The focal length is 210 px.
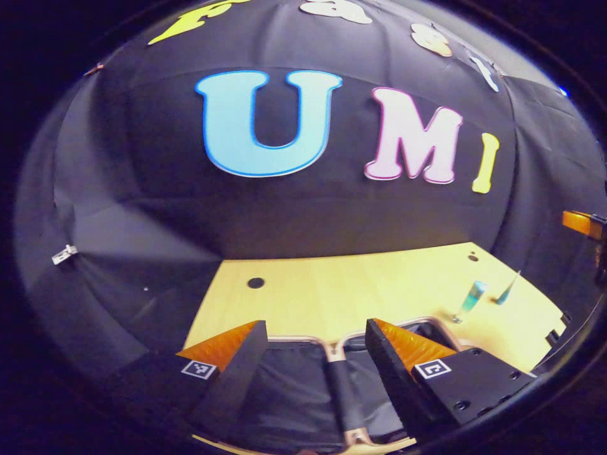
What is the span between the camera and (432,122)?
437mm

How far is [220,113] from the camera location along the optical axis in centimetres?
35.6

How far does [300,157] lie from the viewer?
1.515 feet

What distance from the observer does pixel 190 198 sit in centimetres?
49.1

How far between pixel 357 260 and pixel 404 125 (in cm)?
52.7

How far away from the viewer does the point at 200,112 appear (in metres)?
0.354

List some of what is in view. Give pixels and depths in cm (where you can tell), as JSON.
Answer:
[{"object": "teal bottle", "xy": [472, 297], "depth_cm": 33.3}, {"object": "small teal tube", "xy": [508, 290]}, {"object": "dark strap", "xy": [341, 394]}, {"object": "open suitcase", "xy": [298, 385]}, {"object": "desk", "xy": [355, 284], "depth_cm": 57.0}]

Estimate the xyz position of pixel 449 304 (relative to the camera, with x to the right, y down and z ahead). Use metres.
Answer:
(0.430, 0.259, 0.443)

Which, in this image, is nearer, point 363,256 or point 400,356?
point 400,356

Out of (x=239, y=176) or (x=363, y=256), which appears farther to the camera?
(x=363, y=256)

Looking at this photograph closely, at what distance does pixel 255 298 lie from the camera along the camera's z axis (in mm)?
526

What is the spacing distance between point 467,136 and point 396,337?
2.544ft

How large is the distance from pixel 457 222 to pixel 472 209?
0.097 metres

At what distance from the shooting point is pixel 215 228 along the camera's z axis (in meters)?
0.575

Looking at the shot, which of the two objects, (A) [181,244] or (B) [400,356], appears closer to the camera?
(B) [400,356]

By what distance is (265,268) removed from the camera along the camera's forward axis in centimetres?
65.7

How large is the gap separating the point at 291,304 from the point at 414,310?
33.6 cm

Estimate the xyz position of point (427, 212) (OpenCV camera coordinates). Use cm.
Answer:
(43.1, -6.4, 61.3)
